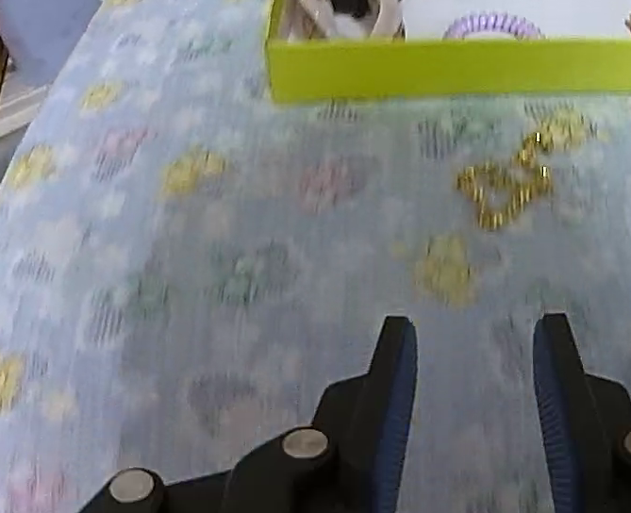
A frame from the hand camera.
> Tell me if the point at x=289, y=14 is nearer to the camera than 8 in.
no
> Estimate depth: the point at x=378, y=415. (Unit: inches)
3.6 in
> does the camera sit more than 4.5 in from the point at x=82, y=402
yes
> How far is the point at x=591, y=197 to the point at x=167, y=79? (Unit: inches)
8.4 in
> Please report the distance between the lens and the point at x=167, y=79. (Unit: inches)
11.2 in
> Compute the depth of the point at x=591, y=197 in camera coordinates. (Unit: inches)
8.2 in
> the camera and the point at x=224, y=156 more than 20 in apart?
no
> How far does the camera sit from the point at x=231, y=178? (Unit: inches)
9.3 in
